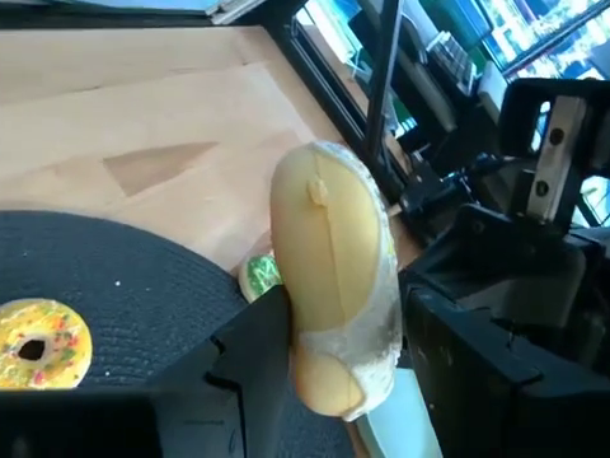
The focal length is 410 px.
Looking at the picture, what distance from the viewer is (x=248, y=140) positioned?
0.406 m

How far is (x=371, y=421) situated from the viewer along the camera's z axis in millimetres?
339

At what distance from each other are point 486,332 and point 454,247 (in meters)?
0.097

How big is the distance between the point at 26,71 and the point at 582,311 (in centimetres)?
32.9

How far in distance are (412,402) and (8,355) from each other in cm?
33.7

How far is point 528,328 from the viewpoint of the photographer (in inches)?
6.04

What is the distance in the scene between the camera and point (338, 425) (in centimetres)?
31.3

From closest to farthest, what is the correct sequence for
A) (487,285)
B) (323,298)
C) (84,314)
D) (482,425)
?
(482,425), (323,298), (487,285), (84,314)

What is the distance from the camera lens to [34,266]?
213mm

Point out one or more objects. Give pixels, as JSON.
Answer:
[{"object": "ring", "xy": [329, 359]}]

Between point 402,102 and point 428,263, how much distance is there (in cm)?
72.7

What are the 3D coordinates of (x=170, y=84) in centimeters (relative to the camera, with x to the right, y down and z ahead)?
(-11.6, -12.5, 36.0)

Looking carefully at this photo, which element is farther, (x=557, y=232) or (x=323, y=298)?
(x=557, y=232)

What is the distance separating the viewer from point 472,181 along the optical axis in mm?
526

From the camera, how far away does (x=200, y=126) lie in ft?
1.187

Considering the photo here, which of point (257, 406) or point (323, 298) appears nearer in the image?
point (257, 406)

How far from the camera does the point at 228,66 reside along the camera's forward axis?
44.2 centimetres

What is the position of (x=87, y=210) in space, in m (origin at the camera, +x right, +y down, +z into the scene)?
(-0.130, -0.011, 0.249)
